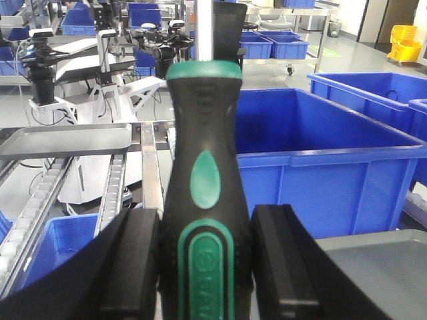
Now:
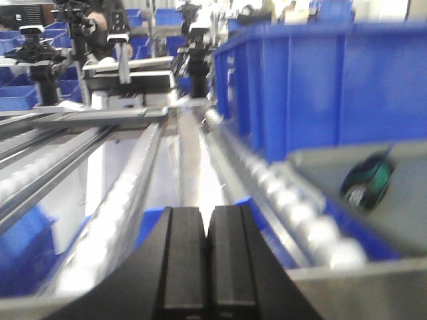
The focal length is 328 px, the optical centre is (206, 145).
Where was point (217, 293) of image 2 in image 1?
on the gripper
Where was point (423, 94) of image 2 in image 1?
[342, 201]
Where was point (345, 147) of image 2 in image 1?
hidden
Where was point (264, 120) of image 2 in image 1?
hidden
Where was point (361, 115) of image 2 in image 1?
hidden
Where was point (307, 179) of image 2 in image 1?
hidden
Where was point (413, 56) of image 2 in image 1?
[336, 176]
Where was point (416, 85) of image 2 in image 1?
[337, 195]
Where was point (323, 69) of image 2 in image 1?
[264, 187]
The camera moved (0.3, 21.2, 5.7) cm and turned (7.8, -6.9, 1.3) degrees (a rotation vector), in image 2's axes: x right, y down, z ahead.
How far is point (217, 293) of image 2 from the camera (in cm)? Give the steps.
Match in image 1: it moves with the camera, so can't triangulate
Depth by eye ≈ 7.1 cm
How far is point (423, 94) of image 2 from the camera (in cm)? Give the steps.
Match in image 1: (342, 201)
Lens distortion: small
Without the rotation = (342, 201) rotated by (-7.8, 6.9, -1.3) degrees = (399, 250)
Shift in y = 250 - 94 = 156 px
Pixels from centre = 250 - 145 = 105 px
Depth = (focal length · move down - pixels from centre · move ahead) / shift = (328 · 21.2 - 105 · 5.7) / 156 = (6953.6 - 598.5) / 156 = 6355.1 / 156 = 40.7 cm
